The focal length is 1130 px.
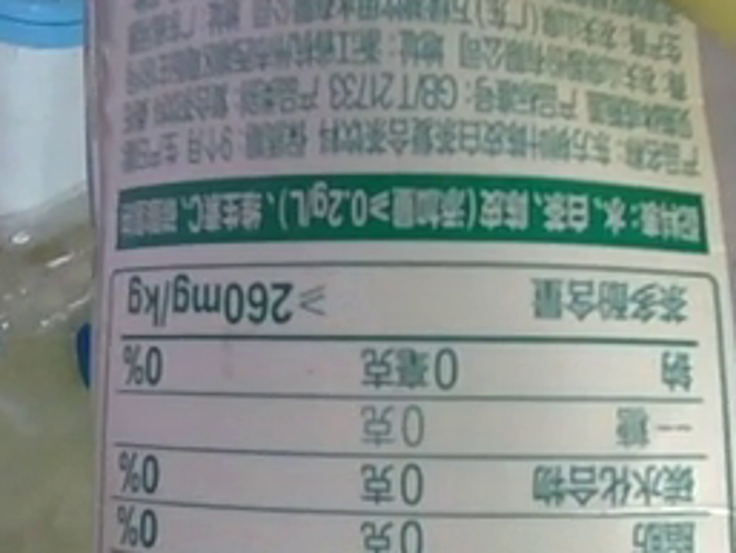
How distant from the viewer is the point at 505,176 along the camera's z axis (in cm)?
6.2

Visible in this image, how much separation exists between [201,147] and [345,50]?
0.41 inches

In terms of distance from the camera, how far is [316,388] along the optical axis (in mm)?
63

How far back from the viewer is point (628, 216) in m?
0.062

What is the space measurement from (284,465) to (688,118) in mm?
31

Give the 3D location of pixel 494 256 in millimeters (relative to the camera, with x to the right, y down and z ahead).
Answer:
(7, -1, 62)

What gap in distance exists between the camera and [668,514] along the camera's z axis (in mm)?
60

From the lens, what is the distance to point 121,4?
0.239ft

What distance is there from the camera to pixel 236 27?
0.067 meters

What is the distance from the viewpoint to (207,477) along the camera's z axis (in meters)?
0.065

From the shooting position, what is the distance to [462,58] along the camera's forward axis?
62mm

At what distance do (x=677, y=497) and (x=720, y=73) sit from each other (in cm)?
2.6

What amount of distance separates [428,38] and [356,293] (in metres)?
0.014

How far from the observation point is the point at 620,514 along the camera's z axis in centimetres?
5.9

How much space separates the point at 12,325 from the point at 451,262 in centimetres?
48.1

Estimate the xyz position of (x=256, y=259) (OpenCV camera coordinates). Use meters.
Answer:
(-0.006, -0.001, 0.065)

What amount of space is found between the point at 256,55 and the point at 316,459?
2.3 cm

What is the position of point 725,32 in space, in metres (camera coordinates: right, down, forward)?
(0.021, -0.014, 0.064)
